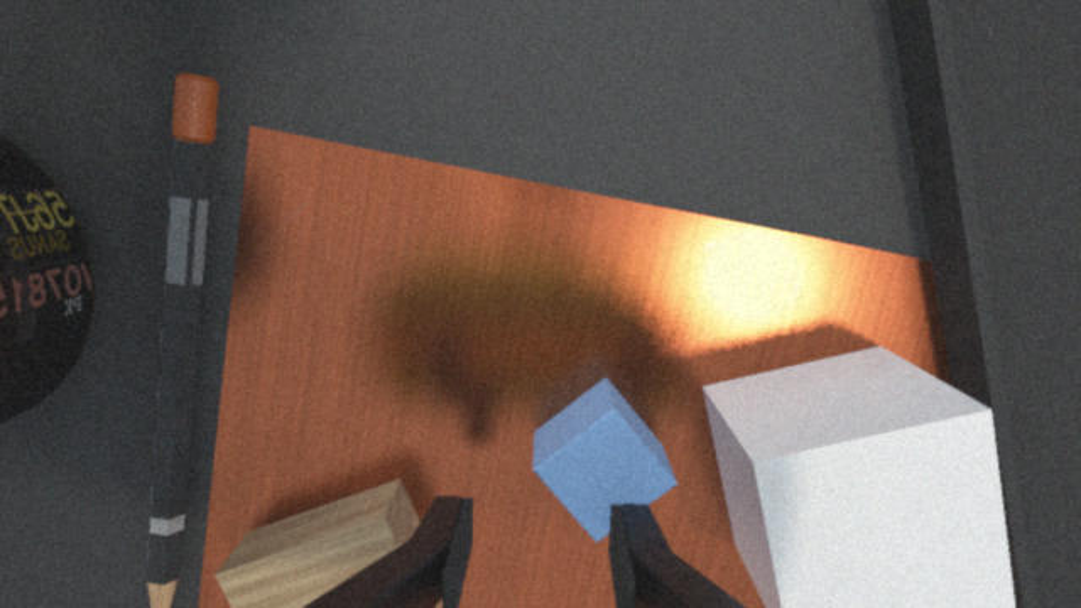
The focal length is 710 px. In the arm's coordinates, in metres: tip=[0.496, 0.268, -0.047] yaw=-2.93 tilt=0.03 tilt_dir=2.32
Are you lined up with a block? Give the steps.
Block: pixel (316, 549)
Where the gripper would land: (542, 468)
Gap right in the image ≈ -0.050 m
Gap up in the image ≈ -0.013 m
Image right, in the arm's axes = (cos(yaw), sin(yaw)) = (cos(-2.93), sin(-2.93)) = (-0.978, -0.210)
Image up, in the arm's axes = (-sin(yaw), cos(yaw)) = (0.210, -0.978)
Move = gap right * image right + gap up * image up = -0.050 * (-0.978, -0.210) + (-0.013) * (0.210, -0.978) = (0.046, 0.023) m
Target = tip + move = (0.496, 0.268) + (0.046, 0.023) = (0.542, 0.291) m
Distance to move = sqrt(0.046^2 + 0.023^2) = 0.051 m
Lined up (within 0.02 m)? 0.051 >= 0.02, so no
